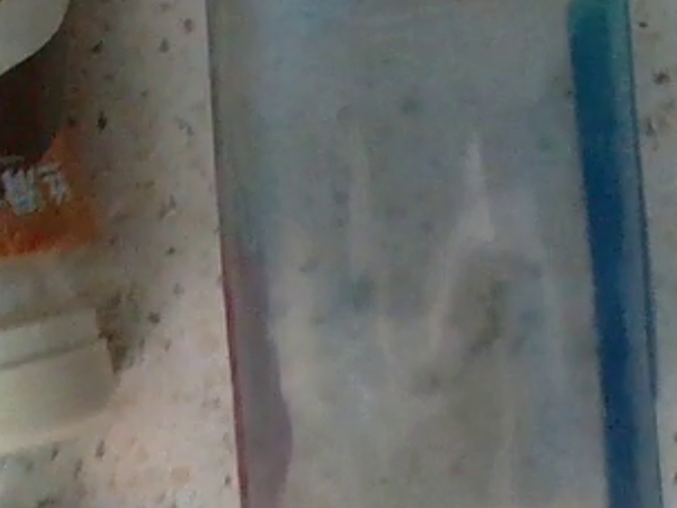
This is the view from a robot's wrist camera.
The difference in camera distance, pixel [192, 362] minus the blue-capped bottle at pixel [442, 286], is 0.06 metres.
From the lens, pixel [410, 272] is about 0.10 metres away.
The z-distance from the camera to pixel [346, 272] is 0.10 metres.
